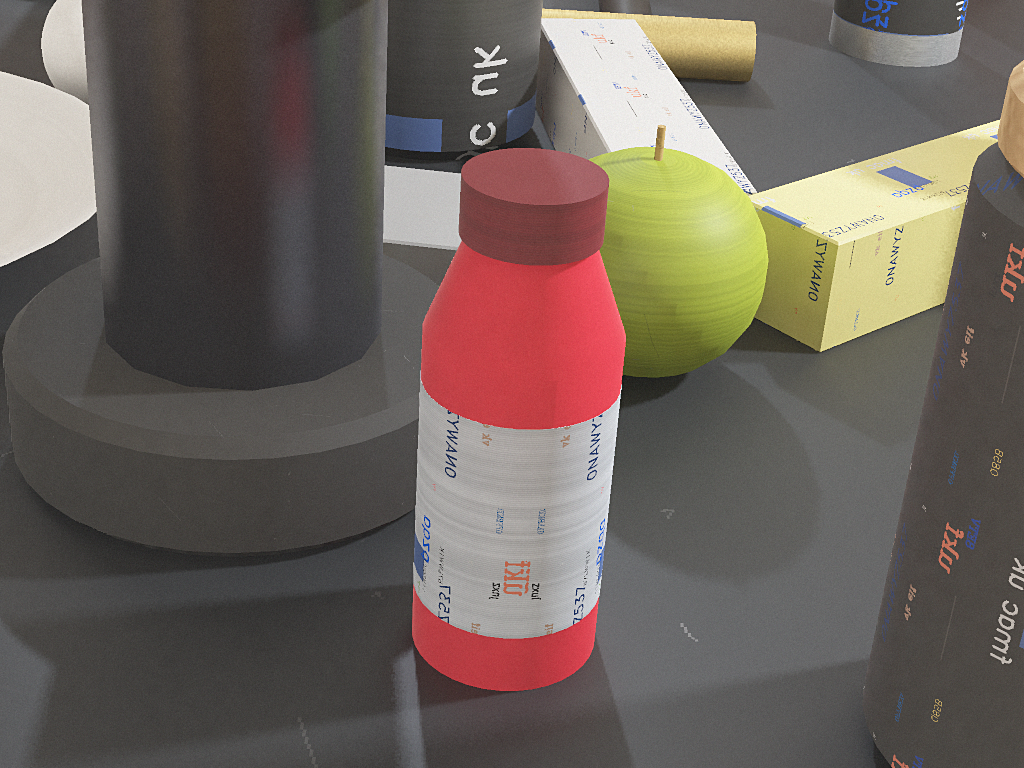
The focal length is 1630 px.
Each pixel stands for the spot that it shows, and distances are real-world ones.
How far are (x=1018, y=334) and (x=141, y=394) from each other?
0.706 ft

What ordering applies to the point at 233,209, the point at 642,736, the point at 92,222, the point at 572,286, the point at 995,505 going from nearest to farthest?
the point at 995,505 < the point at 572,286 < the point at 642,736 < the point at 233,209 < the point at 92,222

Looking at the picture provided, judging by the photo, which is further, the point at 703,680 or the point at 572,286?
the point at 703,680

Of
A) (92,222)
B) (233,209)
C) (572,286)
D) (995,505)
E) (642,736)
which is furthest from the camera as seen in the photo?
(92,222)

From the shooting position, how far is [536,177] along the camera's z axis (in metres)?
0.329

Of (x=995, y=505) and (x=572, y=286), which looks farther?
(x=572, y=286)

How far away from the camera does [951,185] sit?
547 mm

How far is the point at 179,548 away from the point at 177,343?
0.050 metres

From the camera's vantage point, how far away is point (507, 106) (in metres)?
0.639

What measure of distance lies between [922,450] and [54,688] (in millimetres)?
193

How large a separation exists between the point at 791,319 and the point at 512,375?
0.709 feet

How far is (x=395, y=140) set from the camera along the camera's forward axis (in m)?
0.633

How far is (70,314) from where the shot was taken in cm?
43.8

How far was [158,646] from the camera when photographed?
1.229ft

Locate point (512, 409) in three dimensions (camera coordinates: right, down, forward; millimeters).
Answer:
(0, 5, 332)

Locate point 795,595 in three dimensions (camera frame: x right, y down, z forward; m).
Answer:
(0.070, 0.053, 0.406)

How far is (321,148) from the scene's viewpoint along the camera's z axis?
38.6cm

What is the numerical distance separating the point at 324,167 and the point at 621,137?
0.206 metres

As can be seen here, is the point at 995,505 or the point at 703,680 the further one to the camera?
the point at 703,680

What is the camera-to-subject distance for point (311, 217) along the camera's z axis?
0.392 meters

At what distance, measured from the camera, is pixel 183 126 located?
0.375 meters

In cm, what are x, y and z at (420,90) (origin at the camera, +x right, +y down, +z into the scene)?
(-3.5, -11.2, 62.2)
